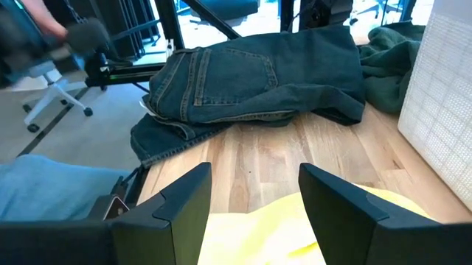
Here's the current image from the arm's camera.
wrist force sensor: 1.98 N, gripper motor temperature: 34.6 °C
Question: Does the jeans seen at (x=251, y=81) lie closer than 260 millimeters to the tips of the claw?
Answer: no

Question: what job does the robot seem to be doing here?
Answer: it seems to be handling laundry, probably folding or sorting clothes.

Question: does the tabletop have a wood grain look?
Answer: yes, the tabletop has a light wood grain look.

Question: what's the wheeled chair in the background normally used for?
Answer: it's normally used for sitting on, like at a desk.

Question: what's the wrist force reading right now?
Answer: 1.98 N

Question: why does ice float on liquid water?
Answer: ice floats because it's less dense than liquid water.

